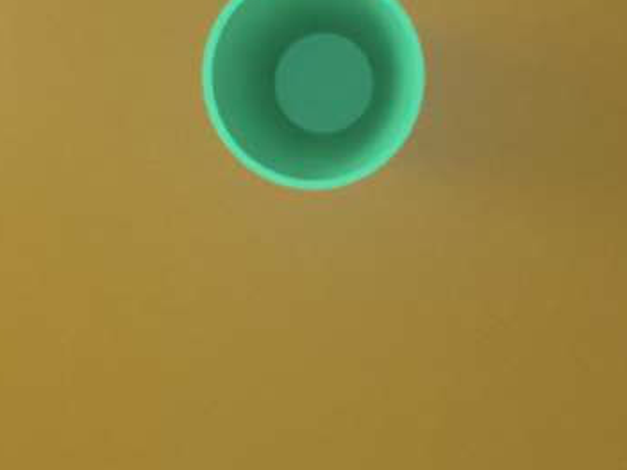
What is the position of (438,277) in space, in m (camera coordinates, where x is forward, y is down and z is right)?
(0.391, 0.022, 0.063)

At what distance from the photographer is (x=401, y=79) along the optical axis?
0.960 feet

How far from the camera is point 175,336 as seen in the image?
40.3 centimetres

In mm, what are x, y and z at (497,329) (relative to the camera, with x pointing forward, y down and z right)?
(394, 49, 94)

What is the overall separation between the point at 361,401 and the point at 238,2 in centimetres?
22.4

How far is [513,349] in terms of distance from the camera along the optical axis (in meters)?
0.395

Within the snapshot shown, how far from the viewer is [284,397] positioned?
406 mm

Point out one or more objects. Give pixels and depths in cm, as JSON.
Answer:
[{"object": "cup", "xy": [313, 75], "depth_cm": 37.2}]

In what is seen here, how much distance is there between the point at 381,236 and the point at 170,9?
0.491ft

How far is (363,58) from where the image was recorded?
0.369m

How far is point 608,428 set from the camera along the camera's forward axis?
400mm

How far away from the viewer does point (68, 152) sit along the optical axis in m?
0.388

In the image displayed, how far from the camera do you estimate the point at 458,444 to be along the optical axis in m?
0.406
